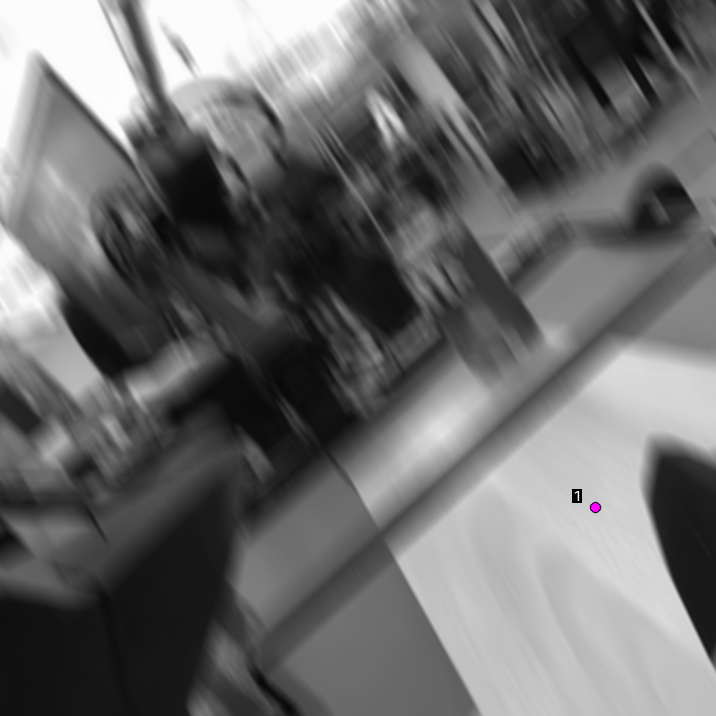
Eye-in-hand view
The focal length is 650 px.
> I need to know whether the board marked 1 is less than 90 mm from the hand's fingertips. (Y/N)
N
